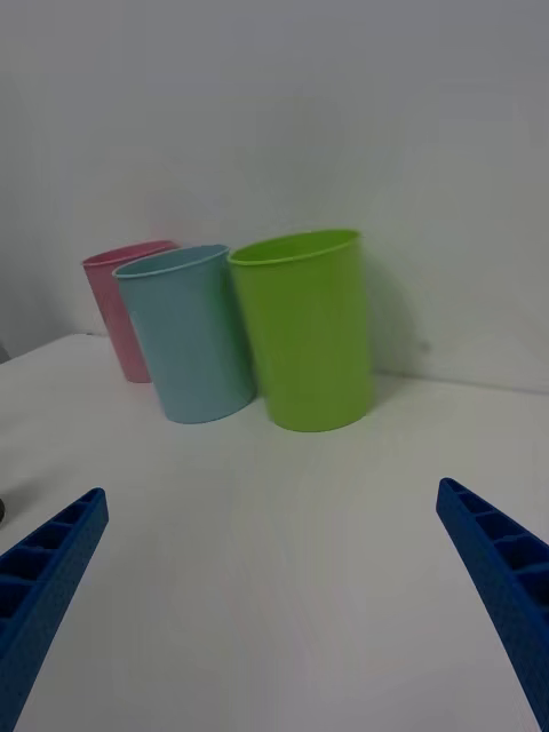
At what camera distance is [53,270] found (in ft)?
3.546

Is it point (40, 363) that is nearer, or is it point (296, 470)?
point (296, 470)

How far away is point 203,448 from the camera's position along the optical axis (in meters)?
0.568

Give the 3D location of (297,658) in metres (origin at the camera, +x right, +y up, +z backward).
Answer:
(0.020, -0.205, -0.316)

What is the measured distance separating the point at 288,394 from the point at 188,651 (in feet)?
0.936

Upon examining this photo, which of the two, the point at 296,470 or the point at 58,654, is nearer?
the point at 58,654

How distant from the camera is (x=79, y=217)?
909 millimetres

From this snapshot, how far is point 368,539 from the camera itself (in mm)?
391

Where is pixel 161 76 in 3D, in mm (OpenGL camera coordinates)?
(-150, 407, -616)

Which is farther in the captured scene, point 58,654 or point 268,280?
point 268,280

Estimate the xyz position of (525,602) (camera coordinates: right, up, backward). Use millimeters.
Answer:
(55, -50, -95)

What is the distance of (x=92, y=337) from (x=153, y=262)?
1.664 feet

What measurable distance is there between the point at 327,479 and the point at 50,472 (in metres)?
0.367

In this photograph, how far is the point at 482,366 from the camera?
55.0 centimetres

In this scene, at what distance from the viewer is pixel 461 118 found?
43.3cm

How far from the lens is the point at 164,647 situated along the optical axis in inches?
13.54

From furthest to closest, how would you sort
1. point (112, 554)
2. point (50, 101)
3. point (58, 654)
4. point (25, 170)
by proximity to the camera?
point (25, 170) > point (50, 101) > point (112, 554) > point (58, 654)

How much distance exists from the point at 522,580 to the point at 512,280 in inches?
17.87

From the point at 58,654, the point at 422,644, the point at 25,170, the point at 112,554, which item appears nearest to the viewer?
the point at 422,644

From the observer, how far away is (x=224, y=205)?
0.664 meters

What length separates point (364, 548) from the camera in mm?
384

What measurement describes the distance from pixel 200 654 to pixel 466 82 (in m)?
0.543

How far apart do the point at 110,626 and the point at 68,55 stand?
0.812 metres
